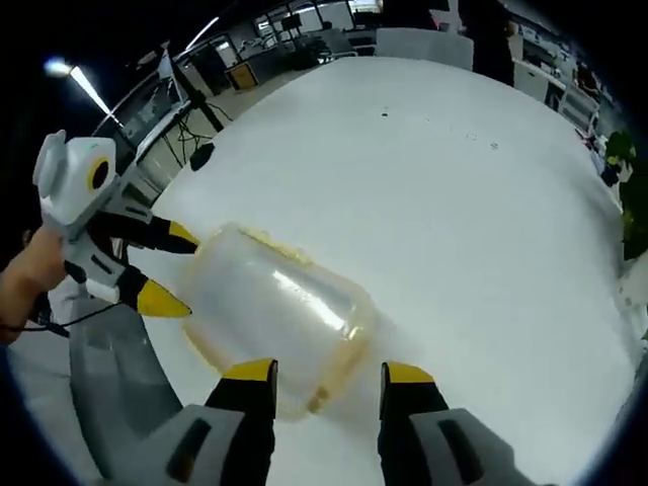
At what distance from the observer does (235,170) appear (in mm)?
371

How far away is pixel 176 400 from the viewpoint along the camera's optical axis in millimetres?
220

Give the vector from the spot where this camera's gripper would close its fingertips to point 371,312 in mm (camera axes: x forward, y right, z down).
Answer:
(67, 32, -4)

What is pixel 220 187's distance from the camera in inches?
14.20

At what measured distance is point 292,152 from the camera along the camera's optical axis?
1.112 feet

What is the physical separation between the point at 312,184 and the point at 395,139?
155 millimetres

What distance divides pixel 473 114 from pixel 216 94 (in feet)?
17.462

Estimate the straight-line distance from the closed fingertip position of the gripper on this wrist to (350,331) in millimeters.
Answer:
66

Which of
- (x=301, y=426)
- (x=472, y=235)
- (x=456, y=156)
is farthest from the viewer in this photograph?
(x=456, y=156)

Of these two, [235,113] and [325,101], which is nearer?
[325,101]

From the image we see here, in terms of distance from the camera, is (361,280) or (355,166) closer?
(361,280)

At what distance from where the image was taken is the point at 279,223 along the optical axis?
0.894ft

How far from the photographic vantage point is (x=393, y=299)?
194mm

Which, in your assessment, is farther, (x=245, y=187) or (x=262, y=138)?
(x=262, y=138)

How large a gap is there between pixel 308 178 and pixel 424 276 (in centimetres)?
20.9

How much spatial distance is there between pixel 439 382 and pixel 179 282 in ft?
1.228

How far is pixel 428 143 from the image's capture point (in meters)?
0.266

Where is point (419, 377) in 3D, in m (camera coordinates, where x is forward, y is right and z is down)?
(0.078, 0.042, 0.053)

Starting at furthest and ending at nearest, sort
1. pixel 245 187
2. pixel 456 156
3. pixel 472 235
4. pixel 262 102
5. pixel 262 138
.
pixel 262 102, pixel 262 138, pixel 245 187, pixel 456 156, pixel 472 235

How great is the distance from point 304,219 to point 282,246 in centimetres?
4.4

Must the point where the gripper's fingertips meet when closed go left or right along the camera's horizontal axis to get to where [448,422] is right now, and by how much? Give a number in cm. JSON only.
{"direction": "right", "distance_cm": 2.6}

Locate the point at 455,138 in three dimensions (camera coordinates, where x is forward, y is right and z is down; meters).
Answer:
(0.259, 0.211, -0.196)

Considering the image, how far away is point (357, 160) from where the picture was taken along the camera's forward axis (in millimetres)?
285

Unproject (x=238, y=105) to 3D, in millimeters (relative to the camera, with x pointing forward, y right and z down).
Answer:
(2356, -1285, -2254)

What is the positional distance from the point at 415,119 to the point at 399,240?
25.9 centimetres

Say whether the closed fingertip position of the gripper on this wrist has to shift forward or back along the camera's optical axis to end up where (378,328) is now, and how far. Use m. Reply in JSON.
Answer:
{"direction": "forward", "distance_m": 0.059}

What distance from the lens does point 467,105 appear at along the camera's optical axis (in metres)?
0.292
